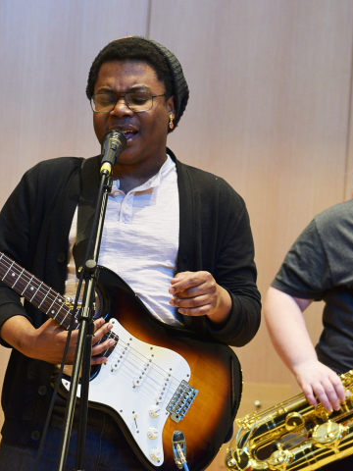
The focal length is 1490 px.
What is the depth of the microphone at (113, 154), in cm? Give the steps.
Edge pixels: (121, 131), (102, 168)
True size across the line of sight ≈ 7.7 cm
Size in pixels = √((121 − 102)² + (168 − 131)²) = 42 px
Distance = focal length × true size / size in pixels = 1490 × 7.7 / 42 = 273.2 cm
